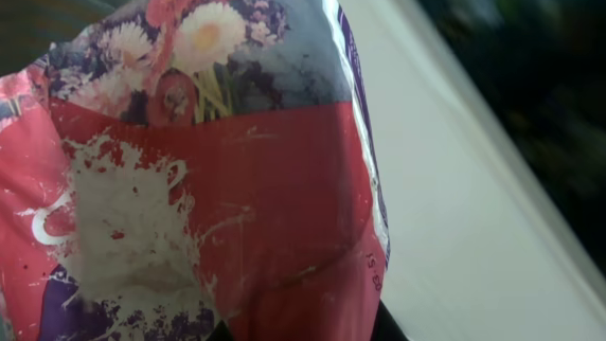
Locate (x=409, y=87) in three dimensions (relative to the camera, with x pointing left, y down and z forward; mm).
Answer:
(-141, -110, 457)

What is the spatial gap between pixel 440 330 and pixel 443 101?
0.475m

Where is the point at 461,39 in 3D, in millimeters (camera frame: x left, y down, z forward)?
(-209, -173, 455)

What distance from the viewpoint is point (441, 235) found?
0.556 m

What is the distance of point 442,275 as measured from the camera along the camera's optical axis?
599 millimetres

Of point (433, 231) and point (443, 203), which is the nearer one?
point (443, 203)

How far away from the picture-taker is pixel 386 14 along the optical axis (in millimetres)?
430

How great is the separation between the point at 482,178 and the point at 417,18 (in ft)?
0.764

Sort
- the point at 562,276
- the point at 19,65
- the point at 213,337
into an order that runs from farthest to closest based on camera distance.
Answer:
the point at 562,276 → the point at 19,65 → the point at 213,337

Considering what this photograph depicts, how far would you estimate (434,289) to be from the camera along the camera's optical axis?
0.623 metres

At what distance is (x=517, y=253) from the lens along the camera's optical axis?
0.515 m

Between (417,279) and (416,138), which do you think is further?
(417,279)

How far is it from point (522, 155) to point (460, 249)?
176 mm

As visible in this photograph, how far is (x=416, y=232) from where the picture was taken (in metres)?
0.573

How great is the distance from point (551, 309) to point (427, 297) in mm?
192

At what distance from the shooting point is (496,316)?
0.595 meters

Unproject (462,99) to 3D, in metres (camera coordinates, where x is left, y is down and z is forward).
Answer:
(-0.210, -0.094, 0.454)

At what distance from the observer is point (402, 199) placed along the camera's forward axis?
553mm

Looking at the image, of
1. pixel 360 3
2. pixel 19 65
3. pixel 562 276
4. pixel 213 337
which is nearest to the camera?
pixel 213 337

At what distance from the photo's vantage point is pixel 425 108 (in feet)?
1.516

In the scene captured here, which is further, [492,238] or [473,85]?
[492,238]

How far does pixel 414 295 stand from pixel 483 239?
195 millimetres

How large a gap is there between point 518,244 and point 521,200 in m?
0.077
